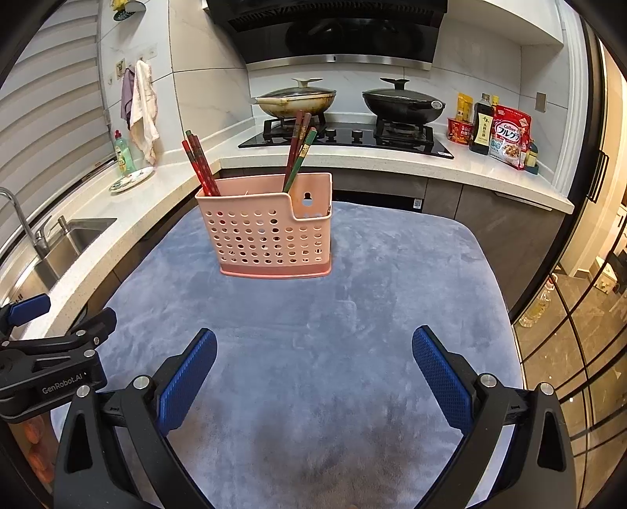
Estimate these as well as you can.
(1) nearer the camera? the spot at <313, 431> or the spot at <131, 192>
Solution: the spot at <313, 431>
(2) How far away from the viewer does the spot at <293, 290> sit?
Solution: 36.3 centimetres
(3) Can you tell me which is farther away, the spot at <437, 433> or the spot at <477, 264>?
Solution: the spot at <477, 264>
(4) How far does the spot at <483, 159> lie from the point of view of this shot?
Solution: 71.2 centimetres
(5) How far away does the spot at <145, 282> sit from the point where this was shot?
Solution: 38.0 centimetres
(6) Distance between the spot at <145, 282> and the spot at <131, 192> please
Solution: 45.5 centimetres
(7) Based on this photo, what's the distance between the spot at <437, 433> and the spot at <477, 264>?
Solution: 31.3 centimetres
